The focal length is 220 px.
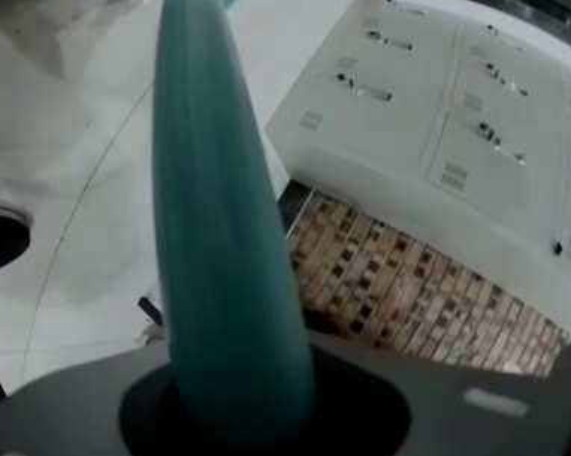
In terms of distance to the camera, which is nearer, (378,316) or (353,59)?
(353,59)

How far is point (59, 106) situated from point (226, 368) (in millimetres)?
421

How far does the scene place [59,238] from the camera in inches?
11.97

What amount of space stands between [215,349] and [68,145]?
416 mm

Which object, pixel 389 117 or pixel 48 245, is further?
pixel 389 117

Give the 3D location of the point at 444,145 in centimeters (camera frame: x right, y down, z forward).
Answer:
(44.5, -22.3, 55.1)

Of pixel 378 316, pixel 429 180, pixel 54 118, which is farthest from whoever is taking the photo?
pixel 378 316

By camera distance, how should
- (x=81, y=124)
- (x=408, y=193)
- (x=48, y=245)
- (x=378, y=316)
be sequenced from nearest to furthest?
1. (x=81, y=124)
2. (x=48, y=245)
3. (x=408, y=193)
4. (x=378, y=316)

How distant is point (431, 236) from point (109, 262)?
3.344 ft

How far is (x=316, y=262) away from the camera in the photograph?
3.252 ft

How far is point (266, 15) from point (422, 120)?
516 mm

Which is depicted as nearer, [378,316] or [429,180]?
[429,180]

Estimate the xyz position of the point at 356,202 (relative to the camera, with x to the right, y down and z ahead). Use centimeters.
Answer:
(28.9, -10.2, 90.7)

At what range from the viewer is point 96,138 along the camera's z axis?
295 millimetres

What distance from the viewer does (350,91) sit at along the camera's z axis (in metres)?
0.66

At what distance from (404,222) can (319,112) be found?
0.50 metres

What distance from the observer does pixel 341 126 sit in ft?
2.09

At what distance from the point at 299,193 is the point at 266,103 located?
49.2cm

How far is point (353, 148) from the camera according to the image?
615 mm

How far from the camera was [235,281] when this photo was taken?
0.08 meters

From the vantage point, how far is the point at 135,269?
0.51 m

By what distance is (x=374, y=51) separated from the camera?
0.67m

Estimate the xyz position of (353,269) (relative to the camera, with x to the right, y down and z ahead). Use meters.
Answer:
(0.290, 0.177, 0.946)
